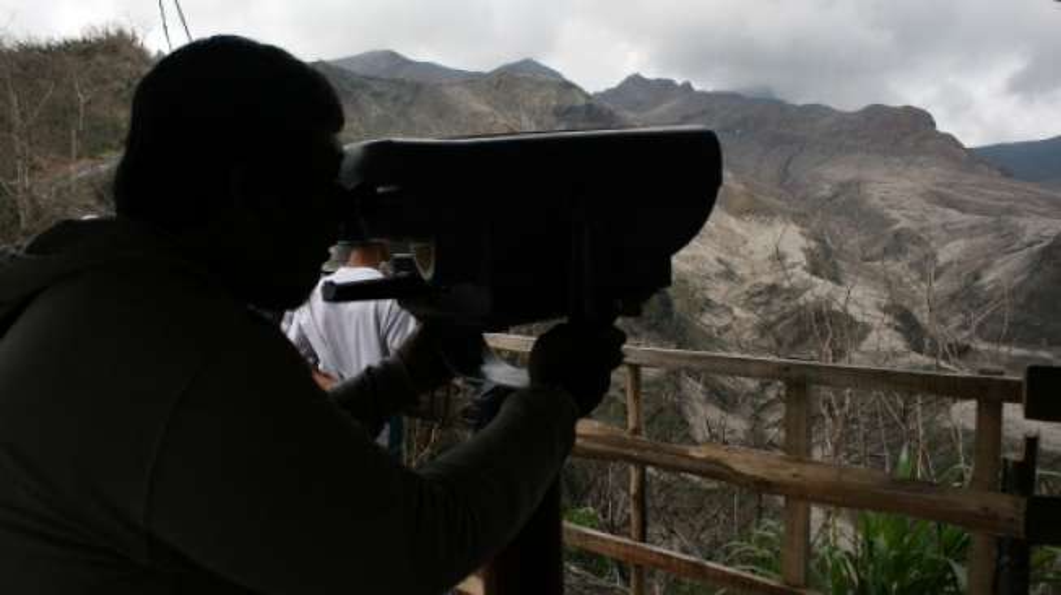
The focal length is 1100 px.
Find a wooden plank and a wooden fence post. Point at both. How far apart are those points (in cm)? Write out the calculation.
Wooden plank: pixel (813, 374), depth ~ 393.6 cm
Wooden fence post: pixel (792, 504), depth ~ 413.3 cm
Gap in the image plane ~ 50.3 cm
Depth gap = 413.3 - 393.6 = 19.7 cm
Straight-line distance = sqrt(gap in the image plane**2 + depth gap**2) = sqrt(50.3**2 + 19.7**2) = 54.0 cm
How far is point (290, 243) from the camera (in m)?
1.89
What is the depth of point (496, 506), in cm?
183.1
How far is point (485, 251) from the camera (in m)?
1.98
